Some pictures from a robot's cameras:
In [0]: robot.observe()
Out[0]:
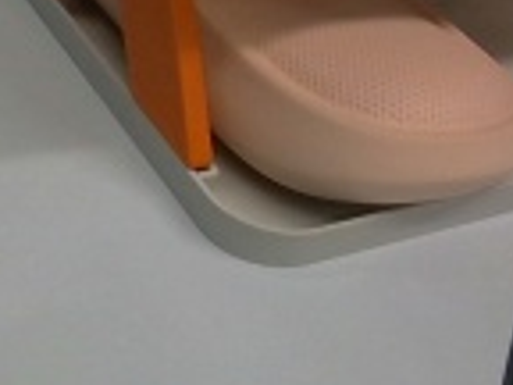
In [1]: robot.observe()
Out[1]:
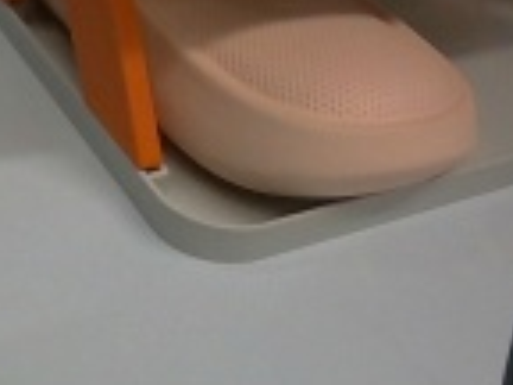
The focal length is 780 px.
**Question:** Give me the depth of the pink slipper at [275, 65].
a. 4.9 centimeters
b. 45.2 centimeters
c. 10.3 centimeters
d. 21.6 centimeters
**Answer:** d

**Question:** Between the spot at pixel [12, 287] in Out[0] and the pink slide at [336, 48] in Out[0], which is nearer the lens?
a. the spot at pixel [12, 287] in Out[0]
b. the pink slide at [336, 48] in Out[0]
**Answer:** a

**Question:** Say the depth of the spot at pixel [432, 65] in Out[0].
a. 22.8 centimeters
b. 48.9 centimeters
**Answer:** a

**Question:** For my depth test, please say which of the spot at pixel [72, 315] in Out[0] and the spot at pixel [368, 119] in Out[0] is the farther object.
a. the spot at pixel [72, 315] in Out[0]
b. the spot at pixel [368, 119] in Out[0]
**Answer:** b

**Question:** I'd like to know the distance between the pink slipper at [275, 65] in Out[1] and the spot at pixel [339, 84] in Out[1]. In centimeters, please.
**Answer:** 1.7 centimeters

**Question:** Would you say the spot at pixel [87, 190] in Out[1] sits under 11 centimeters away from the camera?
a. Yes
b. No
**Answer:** b

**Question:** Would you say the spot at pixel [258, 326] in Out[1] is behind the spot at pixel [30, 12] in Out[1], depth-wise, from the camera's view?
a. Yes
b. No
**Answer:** b

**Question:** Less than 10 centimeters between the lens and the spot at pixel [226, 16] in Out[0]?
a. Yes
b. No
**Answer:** b

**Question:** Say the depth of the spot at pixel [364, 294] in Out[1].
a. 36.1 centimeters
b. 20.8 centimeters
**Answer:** b

